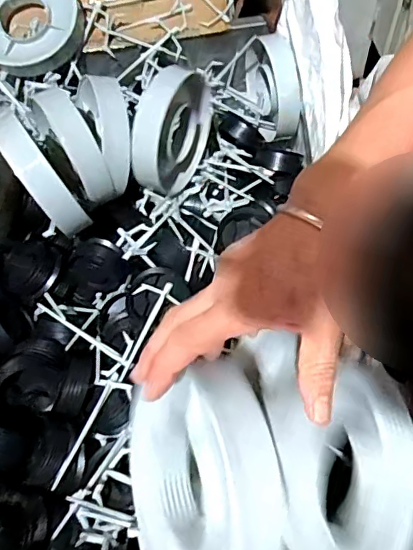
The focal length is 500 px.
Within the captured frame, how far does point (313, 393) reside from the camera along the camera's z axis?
281 mm

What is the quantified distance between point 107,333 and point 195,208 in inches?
8.19

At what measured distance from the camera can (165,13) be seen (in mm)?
735

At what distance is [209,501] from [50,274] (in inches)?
16.59

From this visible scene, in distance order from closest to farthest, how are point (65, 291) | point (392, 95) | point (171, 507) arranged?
point (392, 95) → point (171, 507) → point (65, 291)

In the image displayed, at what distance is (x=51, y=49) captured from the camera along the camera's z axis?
0.71 m

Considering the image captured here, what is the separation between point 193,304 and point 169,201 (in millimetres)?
404

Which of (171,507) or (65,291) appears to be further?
(65,291)

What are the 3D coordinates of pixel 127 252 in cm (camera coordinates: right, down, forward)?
(-9.9, -3.1, 64.0)

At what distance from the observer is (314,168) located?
0.965 feet

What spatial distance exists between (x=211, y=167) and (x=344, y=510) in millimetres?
517

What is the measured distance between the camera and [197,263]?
638 mm

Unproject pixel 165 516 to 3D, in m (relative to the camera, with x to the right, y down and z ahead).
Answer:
(-0.027, 0.165, 0.361)

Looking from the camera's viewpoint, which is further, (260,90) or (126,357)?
(260,90)

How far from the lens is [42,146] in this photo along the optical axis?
723mm

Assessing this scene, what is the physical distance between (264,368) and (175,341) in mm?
142

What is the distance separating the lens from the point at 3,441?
1.681ft

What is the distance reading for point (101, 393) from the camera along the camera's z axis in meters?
0.60

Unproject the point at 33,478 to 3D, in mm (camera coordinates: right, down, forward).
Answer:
(-172, 203, 534)

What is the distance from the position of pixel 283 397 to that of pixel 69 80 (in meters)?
0.60

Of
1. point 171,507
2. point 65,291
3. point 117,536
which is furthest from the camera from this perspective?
point 65,291

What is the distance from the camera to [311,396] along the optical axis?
0.923 feet

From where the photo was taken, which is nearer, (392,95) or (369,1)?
(392,95)
